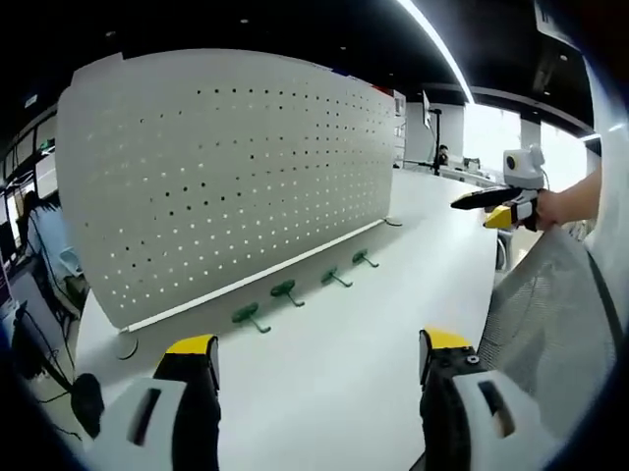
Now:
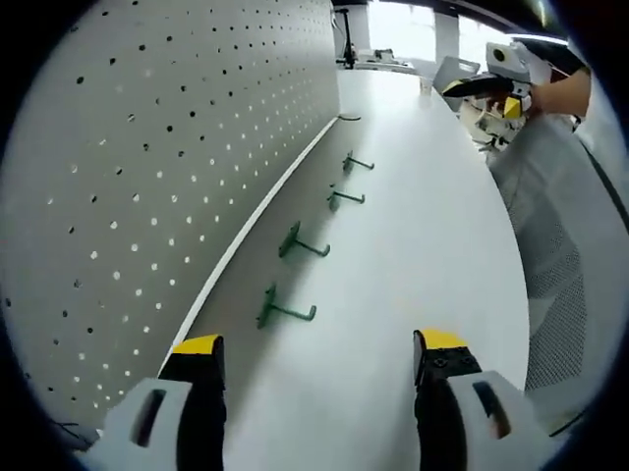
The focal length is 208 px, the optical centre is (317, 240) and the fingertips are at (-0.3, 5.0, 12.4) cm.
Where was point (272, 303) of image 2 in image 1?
[249, 316]
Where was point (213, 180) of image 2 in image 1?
[241, 237]
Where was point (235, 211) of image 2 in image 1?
[249, 263]
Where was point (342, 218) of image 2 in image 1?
[326, 291]
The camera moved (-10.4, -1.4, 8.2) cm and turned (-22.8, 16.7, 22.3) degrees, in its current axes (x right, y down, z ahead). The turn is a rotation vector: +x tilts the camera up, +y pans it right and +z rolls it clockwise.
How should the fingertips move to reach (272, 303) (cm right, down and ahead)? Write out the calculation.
In image 1: (249, 316)
Lens distortion: small
With the camera's turn undone = (249, 316) rotated by (22.8, -16.7, -22.3) degrees = (205, 268)
Disparity in x = 205 - 272 = -67 px
Pixels from centre = 205 - 317 = -112 px
Depth = (focal length × move right - pixels from centre × move ahead) / disparity = (208 × (-10.4) - (-112) × 8.2) / (-67) = (-2163.2 - (-918.4)) / (-67) = -1244.8 / (-67) = 18.6 cm
Right of the camera ≈ -4.2 cm
Down from the camera ≈ 6.0 cm
From the fingertips = (right, down, depth) - fingertips = (-4.2, 6.0, 18.6) - (-0.3, 5.0, 12.4) = (-3.9, 1.0, 6.2) cm
Is that point where the fingertips would close? no
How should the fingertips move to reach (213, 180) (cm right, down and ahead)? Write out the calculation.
In image 1: (241, 237)
Lens distortion: too large to triangulate
Depth by eye ≈ 17.6 cm
Right of the camera ≈ -9.9 cm
Down from the camera ≈ -5.7 cm
From the fingertips = (right, down, depth) - fingertips = (-9.9, -5.7, 17.6) - (-0.3, 5.0, 12.4) = (-9.6, -10.7, 5.2) cm
Is that point where the fingertips would close? no
